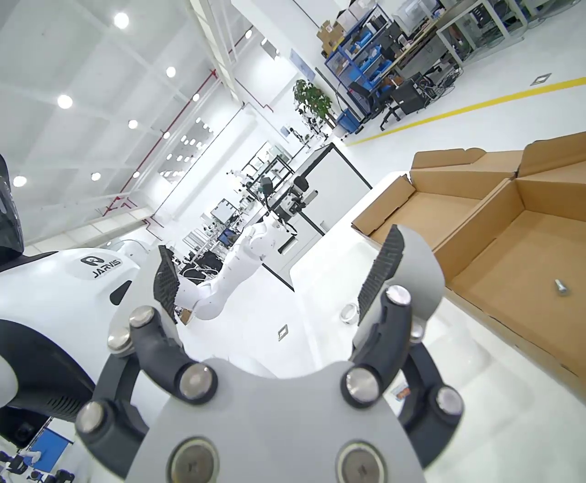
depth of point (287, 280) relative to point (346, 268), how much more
0.65 m farther.

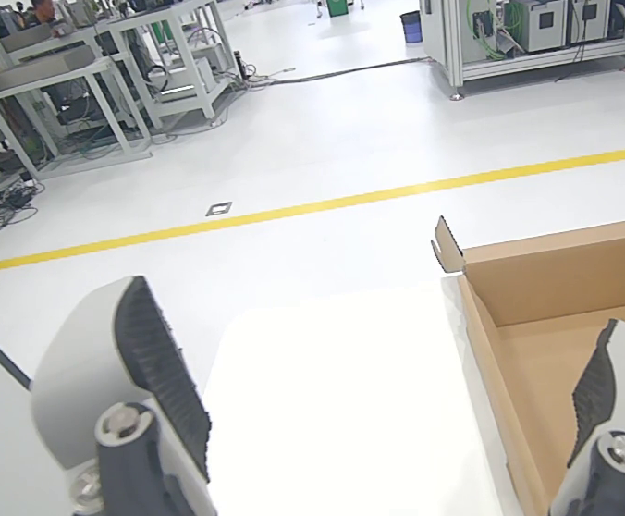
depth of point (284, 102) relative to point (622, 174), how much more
1.90 m farther.

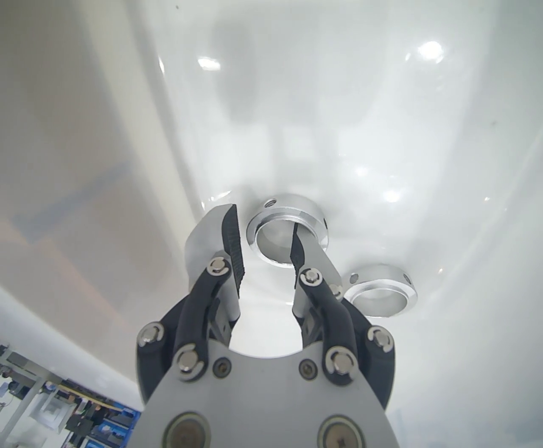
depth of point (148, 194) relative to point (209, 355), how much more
0.07 m farther.

